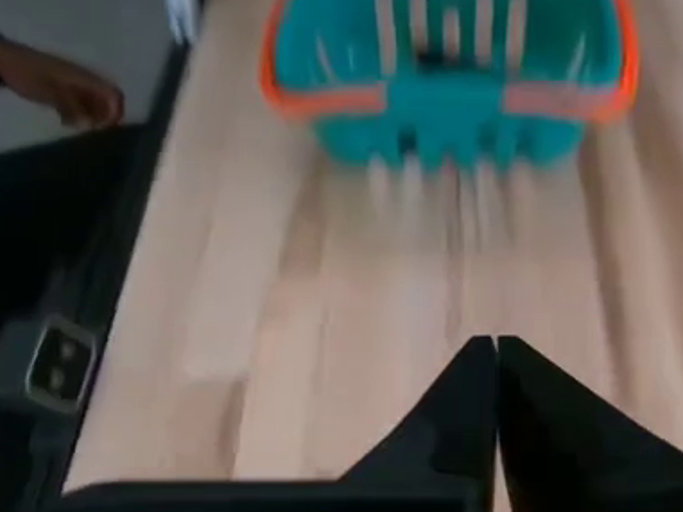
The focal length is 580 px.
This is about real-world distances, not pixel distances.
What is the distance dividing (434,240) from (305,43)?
0.169 m

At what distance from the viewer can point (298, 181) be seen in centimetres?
44.8

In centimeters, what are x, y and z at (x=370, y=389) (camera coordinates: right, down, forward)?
(1.8, 8.1, 35.4)

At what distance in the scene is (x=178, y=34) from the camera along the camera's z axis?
21.97 inches

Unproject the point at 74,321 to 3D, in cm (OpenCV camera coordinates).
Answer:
(-16.1, 4.0, 38.6)

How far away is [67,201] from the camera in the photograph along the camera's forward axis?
46.2cm

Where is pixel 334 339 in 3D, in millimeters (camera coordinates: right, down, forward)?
(-3, 53, 375)

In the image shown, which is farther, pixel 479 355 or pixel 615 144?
pixel 615 144

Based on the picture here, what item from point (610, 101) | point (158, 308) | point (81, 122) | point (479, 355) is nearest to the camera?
point (479, 355)

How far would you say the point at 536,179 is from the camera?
1.358 ft

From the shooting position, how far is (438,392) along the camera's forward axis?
7.8 centimetres

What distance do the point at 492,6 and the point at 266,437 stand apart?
363 millimetres

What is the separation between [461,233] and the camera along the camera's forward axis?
1.314ft

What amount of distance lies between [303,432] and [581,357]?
175mm

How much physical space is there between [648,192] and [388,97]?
0.208 meters

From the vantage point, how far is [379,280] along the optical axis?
392 mm

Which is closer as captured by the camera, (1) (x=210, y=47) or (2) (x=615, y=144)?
(2) (x=615, y=144)

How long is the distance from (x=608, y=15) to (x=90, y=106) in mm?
403

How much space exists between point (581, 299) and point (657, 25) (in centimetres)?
29.4

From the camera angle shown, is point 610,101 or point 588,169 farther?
point 588,169

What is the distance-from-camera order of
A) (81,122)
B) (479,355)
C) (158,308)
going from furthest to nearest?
1. (81,122)
2. (158,308)
3. (479,355)

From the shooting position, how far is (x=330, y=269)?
403 mm

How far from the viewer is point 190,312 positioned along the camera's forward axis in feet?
1.320
